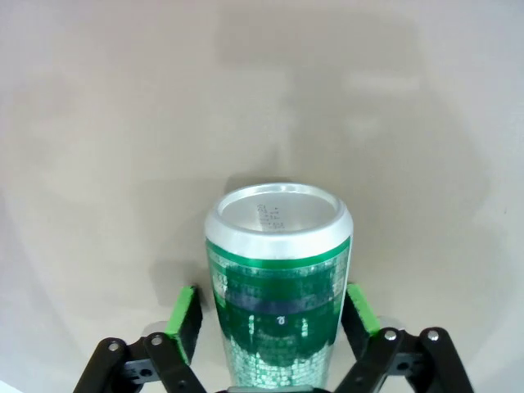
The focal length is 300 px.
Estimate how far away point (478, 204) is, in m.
0.128
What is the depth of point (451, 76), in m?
0.105
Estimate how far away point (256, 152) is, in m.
0.125
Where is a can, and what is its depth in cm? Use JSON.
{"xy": [279, 243], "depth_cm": 8.8}
